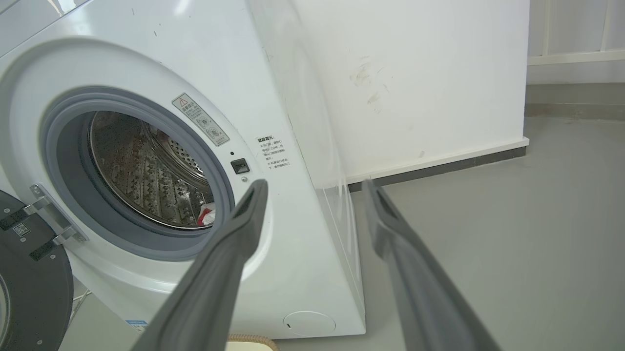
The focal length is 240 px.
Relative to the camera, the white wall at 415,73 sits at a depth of 82 centimetres.
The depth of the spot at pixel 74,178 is 43 centimetres.
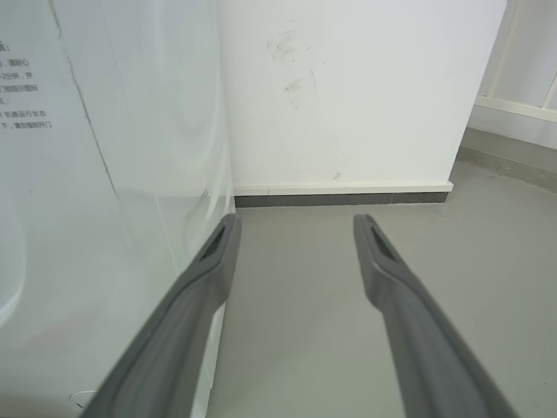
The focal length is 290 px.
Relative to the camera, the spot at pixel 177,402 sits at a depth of 6 centimetres.
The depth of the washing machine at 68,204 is 20 centimetres.
